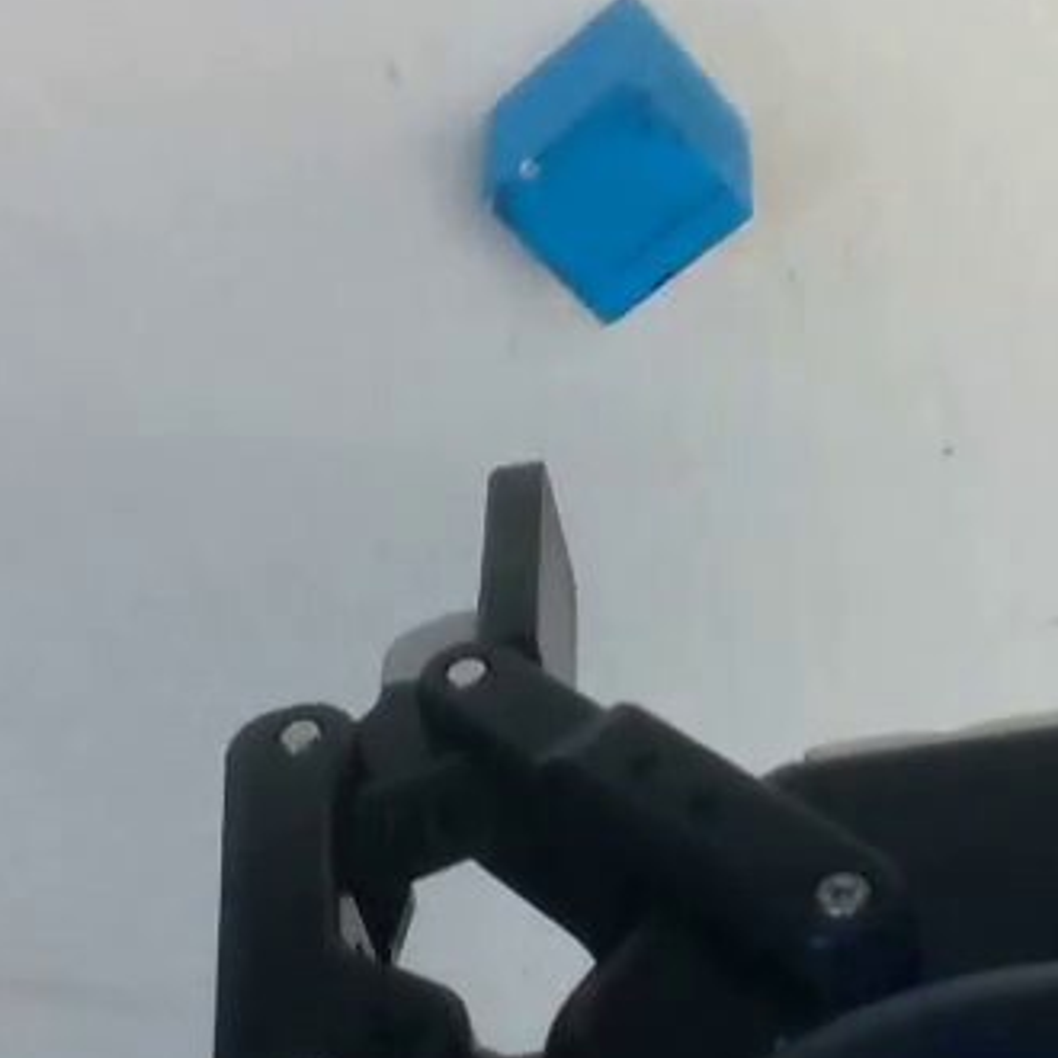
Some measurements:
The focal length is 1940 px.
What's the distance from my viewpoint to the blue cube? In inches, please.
Somewhere near 18.8 inches.
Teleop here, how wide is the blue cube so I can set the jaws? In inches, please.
Around 2.6 inches across.
